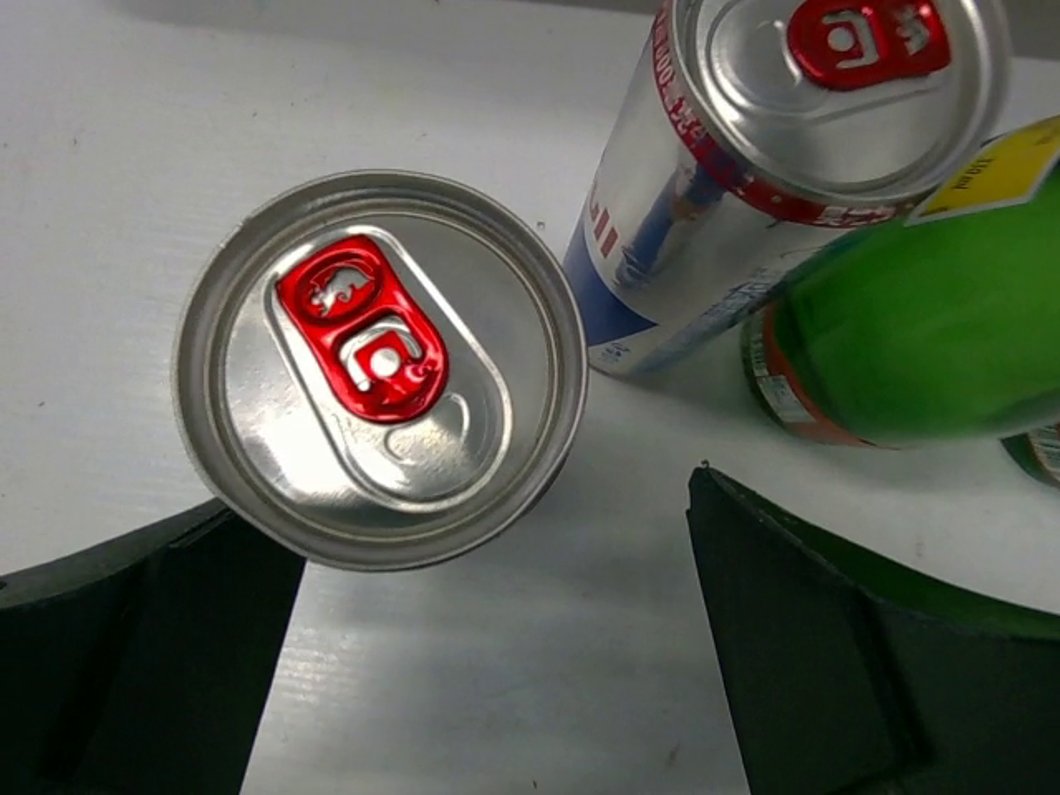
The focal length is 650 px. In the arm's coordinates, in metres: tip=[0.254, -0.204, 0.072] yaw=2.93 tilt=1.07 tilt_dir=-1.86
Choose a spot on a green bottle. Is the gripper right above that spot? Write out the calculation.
Green bottle: at (915, 335)
Going straight down, the gripper lands at: (501, 478)
Gap right in the picture: about 0.087 m
Gap up in the picture: about 0.031 m
Picture right, in the arm's axes = (cos(yaw), sin(yaw)) = (cos(2.93), sin(2.93)) = (-0.978, 0.210)
Picture up, in the arm's axes = (-sin(yaw), cos(yaw)) = (-0.210, -0.978)
Move = gap right * picture right + gap up * picture up = 0.087 * (-0.978, 0.210) + 0.031 * (-0.210, -0.978) = (-0.092, -0.012) m
New position = tip + move = (0.254, -0.204) + (-0.092, -0.012) = (0.162, -0.216) m
Distance to move = sqrt((-0.092)^2 + (-0.012)^2) = 0.093 m
Lined up (within 0.02 m)? 0.093 >= 0.02, so no
